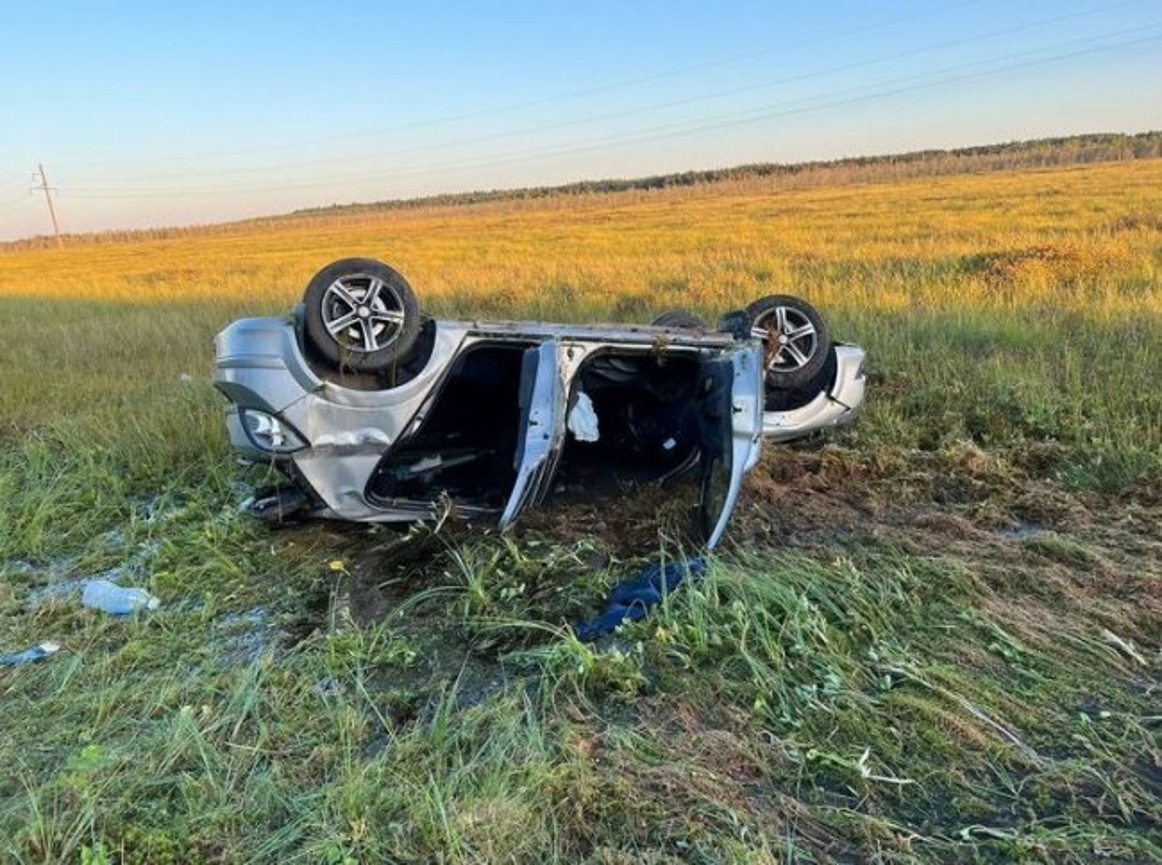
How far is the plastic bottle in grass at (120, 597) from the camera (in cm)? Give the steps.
Endpoints: (81, 588), (158, 606)
Physical size: about 32.8 cm
Size in pixels = sqrt((158 - 81)^2 + (606 - 588)^2) = 79 px
Focal length: about 850 px
Depth = focal length * physical size / size in pixels = 850 * 32.8 / 79 = 352.9 cm
